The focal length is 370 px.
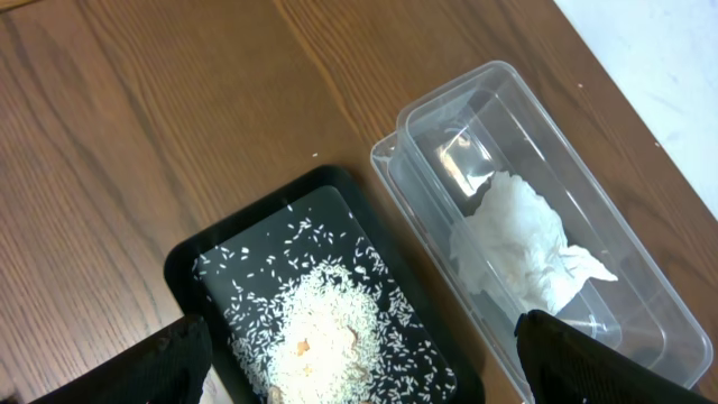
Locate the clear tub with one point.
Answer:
[611, 219]

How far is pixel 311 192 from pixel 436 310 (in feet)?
0.58

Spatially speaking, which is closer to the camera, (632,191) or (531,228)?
(531,228)

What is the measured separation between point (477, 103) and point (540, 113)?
2.66 inches

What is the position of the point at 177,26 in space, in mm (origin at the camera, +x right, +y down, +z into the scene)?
(-204, -196, 401)

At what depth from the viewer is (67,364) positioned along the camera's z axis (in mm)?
312

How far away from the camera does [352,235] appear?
37.7 cm

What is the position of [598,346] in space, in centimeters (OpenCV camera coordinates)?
(4.6, 2.8, 7.0)

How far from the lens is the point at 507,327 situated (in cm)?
35.9

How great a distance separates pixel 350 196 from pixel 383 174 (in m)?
0.05

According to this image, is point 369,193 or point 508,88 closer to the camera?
point 508,88

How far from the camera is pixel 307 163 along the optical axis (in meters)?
0.39

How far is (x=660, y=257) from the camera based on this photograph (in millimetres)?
439

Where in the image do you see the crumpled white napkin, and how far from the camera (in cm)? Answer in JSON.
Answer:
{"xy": [516, 242], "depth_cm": 37.1}

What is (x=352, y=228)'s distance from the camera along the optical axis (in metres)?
0.38

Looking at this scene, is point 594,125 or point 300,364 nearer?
point 300,364

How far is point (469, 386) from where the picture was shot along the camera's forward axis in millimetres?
359

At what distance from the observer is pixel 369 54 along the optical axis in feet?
1.43

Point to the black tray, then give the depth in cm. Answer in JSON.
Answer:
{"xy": [224, 253], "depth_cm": 34.9}

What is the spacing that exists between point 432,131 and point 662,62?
0.974 feet
